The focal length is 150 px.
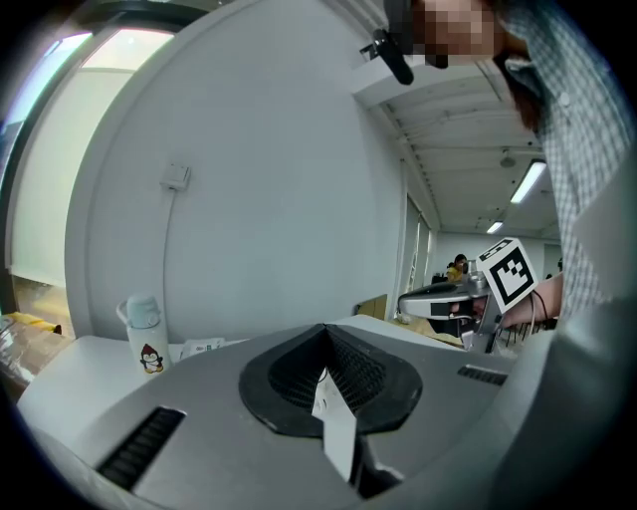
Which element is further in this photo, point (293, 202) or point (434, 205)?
point (434, 205)

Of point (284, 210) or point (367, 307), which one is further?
point (367, 307)

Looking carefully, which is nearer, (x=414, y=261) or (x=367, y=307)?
(x=367, y=307)

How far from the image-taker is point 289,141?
58.3 cm

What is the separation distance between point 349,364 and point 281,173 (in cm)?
67.2

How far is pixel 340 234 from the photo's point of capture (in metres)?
0.87

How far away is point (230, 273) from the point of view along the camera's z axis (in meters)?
0.49

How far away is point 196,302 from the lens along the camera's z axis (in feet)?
1.34

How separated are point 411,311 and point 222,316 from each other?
58.0 centimetres

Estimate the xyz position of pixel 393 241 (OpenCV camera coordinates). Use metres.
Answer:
(0.754, -0.122, 1.453)

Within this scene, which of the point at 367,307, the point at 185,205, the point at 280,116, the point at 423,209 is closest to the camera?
the point at 185,205

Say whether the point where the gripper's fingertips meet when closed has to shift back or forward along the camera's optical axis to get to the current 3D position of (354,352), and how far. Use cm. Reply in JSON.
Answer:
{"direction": "back", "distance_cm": 3.6}

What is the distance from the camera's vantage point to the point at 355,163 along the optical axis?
0.93m

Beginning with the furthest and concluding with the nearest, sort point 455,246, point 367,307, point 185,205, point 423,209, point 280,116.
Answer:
1. point 455,246
2. point 423,209
3. point 367,307
4. point 280,116
5. point 185,205

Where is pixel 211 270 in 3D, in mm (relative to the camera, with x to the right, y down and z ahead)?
(-369, 58, 442)

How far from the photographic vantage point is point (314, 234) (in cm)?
73.1

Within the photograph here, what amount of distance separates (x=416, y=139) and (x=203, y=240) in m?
2.25

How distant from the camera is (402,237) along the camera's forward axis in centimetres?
157.2

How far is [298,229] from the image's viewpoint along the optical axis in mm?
668

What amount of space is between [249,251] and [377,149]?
1.35m

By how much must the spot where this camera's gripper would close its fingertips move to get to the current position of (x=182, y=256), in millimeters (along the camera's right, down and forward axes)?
(-444, -43, 267)

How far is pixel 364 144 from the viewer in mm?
992

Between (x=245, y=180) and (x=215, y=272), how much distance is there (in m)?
0.35

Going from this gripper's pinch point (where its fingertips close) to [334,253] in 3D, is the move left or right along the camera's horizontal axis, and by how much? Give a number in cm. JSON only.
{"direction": "right", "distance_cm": 7.4}

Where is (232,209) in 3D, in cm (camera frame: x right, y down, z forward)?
(-31.0, -15.4, 47.4)

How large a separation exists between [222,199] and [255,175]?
0.16 m

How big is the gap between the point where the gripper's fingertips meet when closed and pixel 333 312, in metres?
0.83
